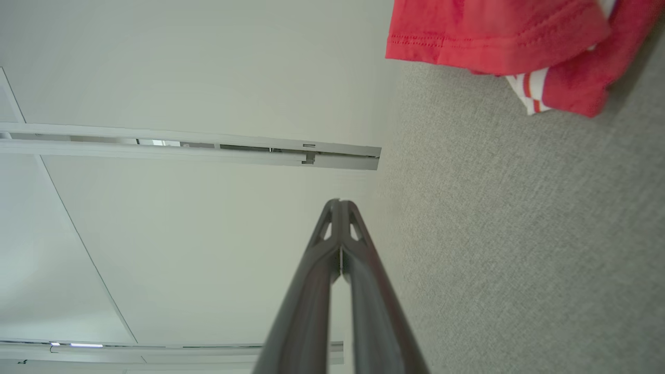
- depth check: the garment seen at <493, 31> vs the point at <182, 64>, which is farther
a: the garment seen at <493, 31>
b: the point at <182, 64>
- b
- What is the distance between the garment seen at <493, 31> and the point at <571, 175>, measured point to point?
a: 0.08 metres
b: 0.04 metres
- a
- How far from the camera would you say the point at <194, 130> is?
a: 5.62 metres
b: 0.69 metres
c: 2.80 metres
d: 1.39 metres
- b
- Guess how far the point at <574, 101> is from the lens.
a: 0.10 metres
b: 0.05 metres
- a
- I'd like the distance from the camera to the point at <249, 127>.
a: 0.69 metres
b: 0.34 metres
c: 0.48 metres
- a
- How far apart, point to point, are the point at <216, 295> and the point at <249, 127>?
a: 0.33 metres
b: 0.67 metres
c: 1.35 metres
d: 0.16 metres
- b
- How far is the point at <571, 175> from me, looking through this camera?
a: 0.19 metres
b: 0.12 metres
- b
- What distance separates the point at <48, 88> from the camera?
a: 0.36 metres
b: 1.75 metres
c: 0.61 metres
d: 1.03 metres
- c
